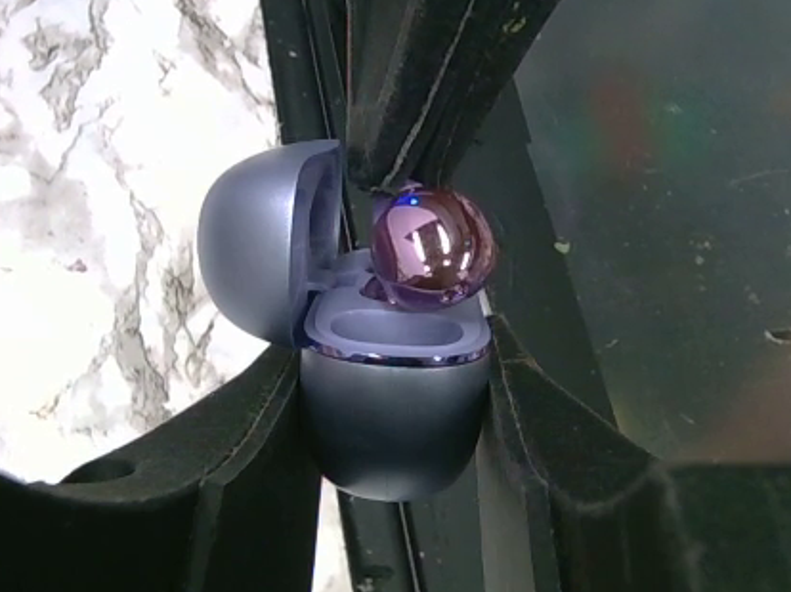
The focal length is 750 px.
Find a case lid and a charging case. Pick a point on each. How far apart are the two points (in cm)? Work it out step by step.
Case lid: pixel (270, 212), depth: about 9.9 cm
Charging case: pixel (394, 388), depth: about 9.7 cm
Difference in the image plane: about 2.8 cm
Depth difference = 9.9 - 9.7 = 0.2 cm
Distance = sqrt(difference in the image plane^2 + depth difference^2) = sqrt(2.8^2 + 0.2^2) = 2.8 cm
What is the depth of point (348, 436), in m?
0.099
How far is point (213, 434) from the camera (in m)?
0.087
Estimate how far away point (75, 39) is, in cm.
42.0
